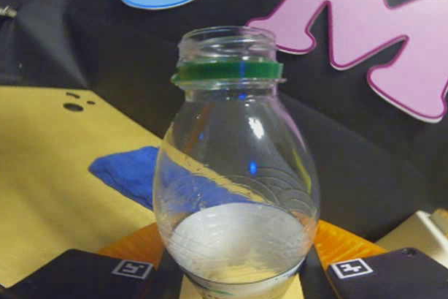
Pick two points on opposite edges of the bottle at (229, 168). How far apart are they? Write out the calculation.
Actual size ≈ 5.7 cm
Edges: (156, 168), (314, 168)
Apparent size = 314 - 156 = 158 px
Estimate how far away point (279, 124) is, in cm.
7.7
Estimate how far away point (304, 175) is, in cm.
7.8
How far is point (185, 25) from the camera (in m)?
0.404
